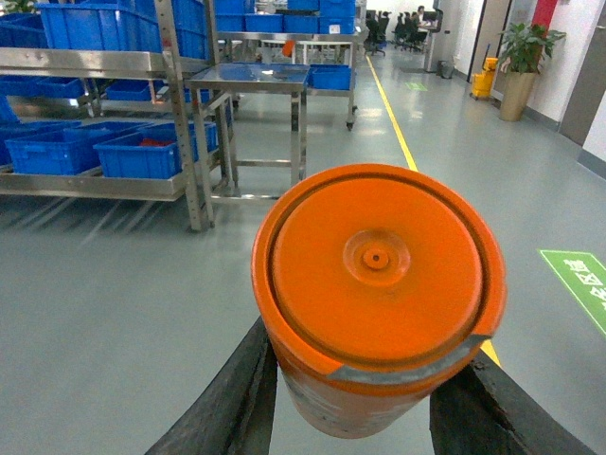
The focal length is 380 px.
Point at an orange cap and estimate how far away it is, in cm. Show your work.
Location: (380, 269)
Edges: (252, 272), (503, 263)
Apparent size = sqrt((503 - 252)**2 + (272 - 263)**2) = 251 px
True size ~ 4.6 cm
Distance = focal length * true size / apparent size = 380 * 4.6 / 251 = 7.0 cm
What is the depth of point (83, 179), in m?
1.792
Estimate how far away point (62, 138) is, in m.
2.133
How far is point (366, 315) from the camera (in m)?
0.063
